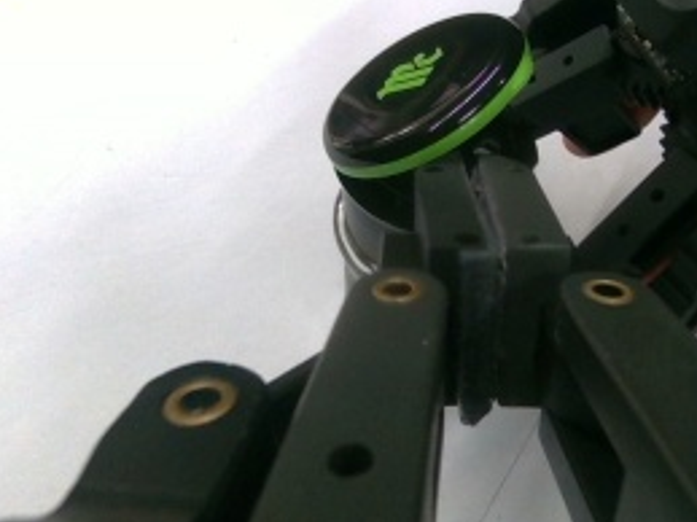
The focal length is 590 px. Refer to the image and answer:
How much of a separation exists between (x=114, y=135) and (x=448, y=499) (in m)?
0.189

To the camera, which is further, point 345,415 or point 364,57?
point 364,57

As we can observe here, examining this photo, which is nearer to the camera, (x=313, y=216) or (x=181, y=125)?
(x=313, y=216)

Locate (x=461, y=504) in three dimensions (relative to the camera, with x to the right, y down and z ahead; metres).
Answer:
(0.035, 0.075, 0.177)

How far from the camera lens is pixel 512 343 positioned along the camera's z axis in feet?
0.284

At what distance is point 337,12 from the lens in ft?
0.945

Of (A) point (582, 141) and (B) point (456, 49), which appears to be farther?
(A) point (582, 141)

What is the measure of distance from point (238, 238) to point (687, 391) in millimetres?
186

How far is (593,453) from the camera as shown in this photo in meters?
0.077

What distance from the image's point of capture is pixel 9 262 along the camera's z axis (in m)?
0.222

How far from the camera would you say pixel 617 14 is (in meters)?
0.133

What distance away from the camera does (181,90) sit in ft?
0.859

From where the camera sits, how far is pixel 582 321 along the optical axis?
0.070m

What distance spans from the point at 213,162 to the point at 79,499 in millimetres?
200

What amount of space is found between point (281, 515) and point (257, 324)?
16.1 centimetres

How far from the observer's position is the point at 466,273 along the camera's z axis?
8.3 cm

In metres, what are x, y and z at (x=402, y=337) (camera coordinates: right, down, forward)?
(0.007, 0.009, 0.070)

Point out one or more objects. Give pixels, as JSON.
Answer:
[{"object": "black green-rimmed lid", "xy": [429, 92]}]
